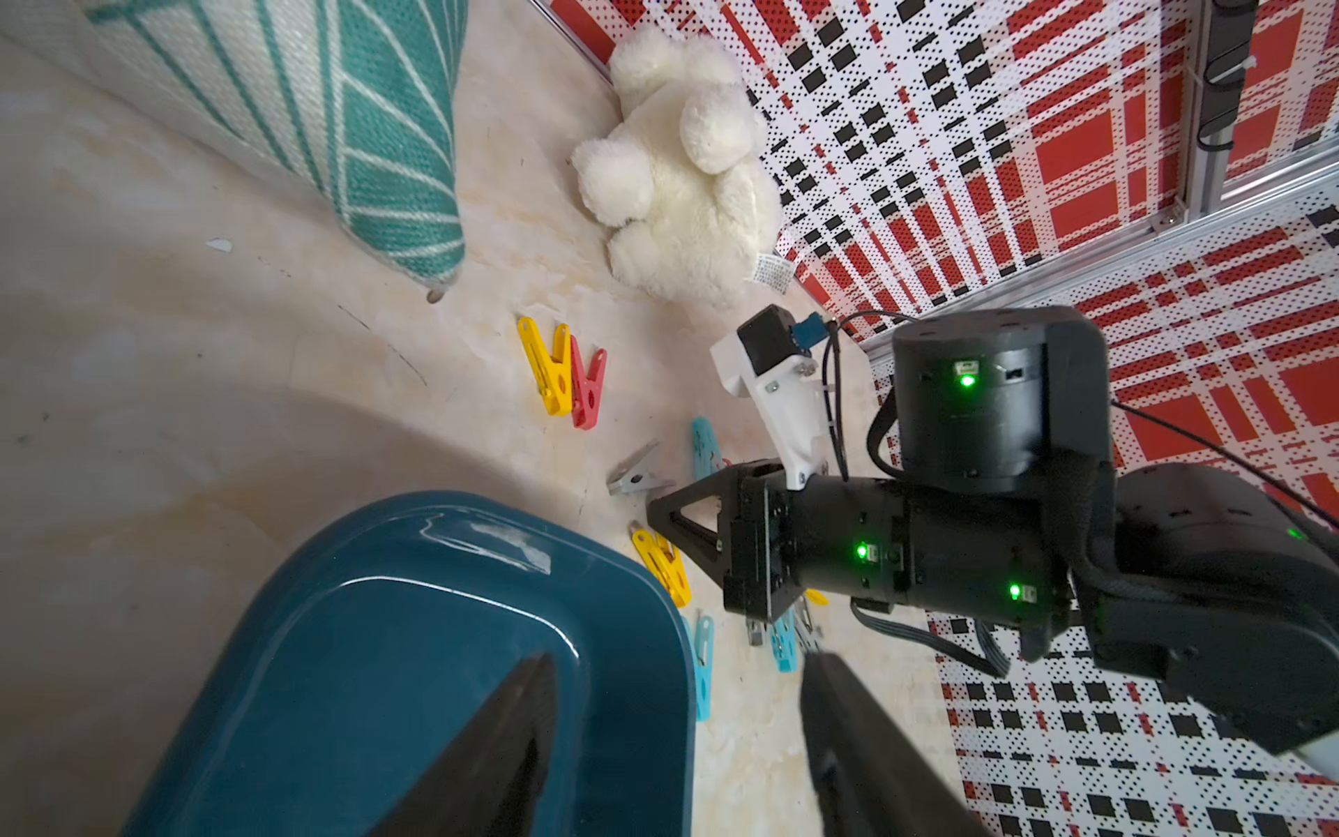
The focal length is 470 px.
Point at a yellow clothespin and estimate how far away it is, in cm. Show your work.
Position in the image: (667, 559)
Edges: (639, 529), (691, 598)
Size in pixels = sqrt((691 - 639)**2 + (598 - 529)**2) = 86 px
True size ~ 5.6 cm
Depth = focal length * true size / size in pixels = 470 * 5.6 / 86 = 30.6 cm
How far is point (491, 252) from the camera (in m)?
0.276
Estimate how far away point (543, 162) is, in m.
0.336
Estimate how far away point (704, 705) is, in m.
0.289
